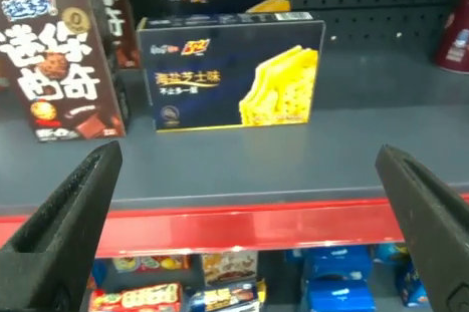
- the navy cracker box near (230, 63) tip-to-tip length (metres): 0.155
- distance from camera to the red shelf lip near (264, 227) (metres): 0.271
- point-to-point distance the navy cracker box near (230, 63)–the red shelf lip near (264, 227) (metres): 0.145
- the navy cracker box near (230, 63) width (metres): 0.103
